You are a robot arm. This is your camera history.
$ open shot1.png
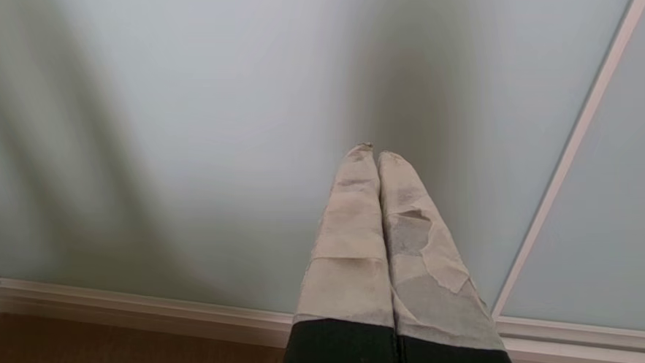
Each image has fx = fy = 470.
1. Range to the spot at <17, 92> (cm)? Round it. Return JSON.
{"result_cm": 52}
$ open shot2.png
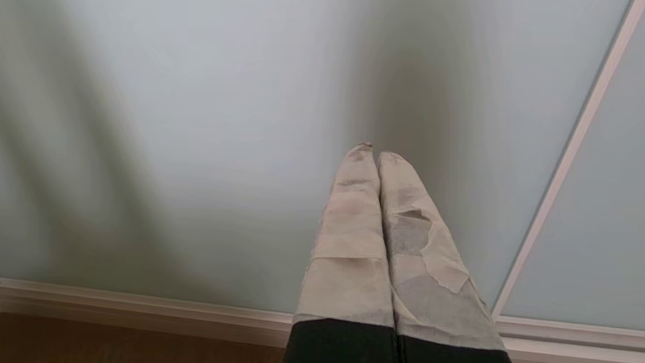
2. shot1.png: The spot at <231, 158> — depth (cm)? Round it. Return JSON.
{"result_cm": 55}
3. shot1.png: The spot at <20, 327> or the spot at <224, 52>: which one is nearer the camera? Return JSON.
{"result": "spot at <224, 52>"}
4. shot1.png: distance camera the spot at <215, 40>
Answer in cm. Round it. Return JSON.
{"result_cm": 44}
